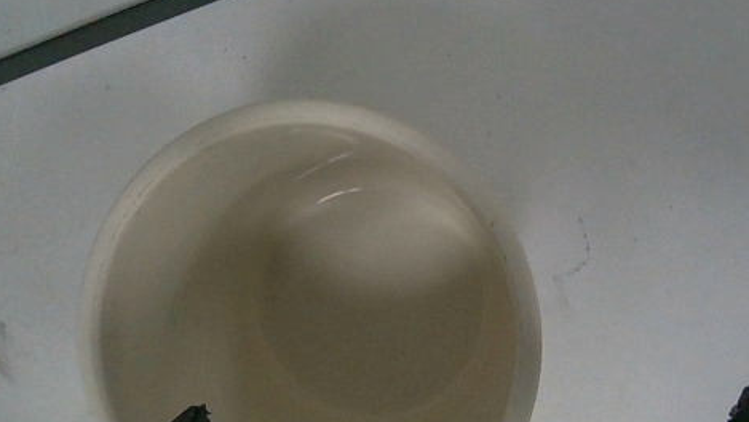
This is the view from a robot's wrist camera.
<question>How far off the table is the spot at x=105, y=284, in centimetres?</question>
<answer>It's 8.5 centimetres up.</answer>
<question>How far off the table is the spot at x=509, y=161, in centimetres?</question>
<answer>It's 0.0 centimetres up.</answer>
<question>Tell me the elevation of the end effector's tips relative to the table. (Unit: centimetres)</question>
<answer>The tips are 11.0 centimetres up.</answer>
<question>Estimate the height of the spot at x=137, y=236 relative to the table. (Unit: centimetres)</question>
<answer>It's 8.0 centimetres up.</answer>
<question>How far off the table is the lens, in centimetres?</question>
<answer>The camera is at 21.0 centimetres.</answer>
